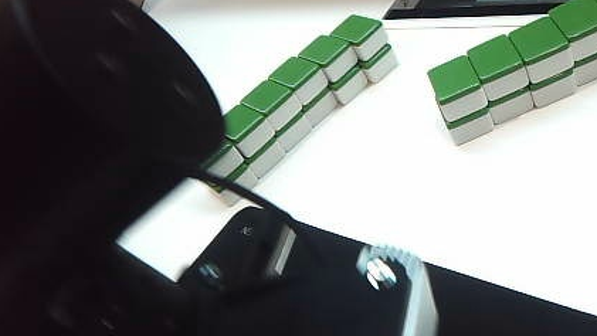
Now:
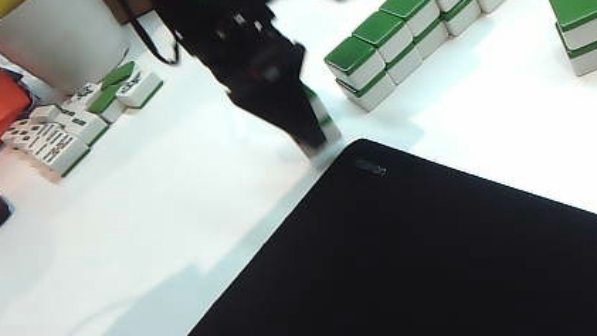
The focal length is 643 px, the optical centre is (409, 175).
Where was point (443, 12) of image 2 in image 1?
[330, 82]
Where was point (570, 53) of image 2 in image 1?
[449, 124]
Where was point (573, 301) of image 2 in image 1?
out of view
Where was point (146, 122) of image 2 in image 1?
hidden
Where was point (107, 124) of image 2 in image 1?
out of view
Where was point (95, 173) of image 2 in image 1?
out of view
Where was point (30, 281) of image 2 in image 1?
out of view
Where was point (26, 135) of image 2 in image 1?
out of view
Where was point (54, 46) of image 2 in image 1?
out of view
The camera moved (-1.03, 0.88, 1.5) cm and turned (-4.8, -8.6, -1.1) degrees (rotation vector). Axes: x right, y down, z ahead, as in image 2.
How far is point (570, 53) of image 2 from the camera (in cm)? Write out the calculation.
Match in image 1: (449, 124)
Lens distortion: small
Without the rotation = (449, 124) rotated by (4.8, 8.6, 1.1) degrees = (550, 69)
Parallax in x = 550 - 570 = -20 px
Pixels from centre = 550 - 409 = 141 px
Depth = (focal length * move right - pixels from centre * move ahead) / parallax = (643 * (-1.03) - 141 * 1.5) / (-20) = (-662.29 - 211.5) / (-20) = -873.79 / (-20) = 43.7 cm
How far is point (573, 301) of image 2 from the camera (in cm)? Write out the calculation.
Match in image 1: out of view, so can't triangulate
Estimated depth: about 34.3 cm
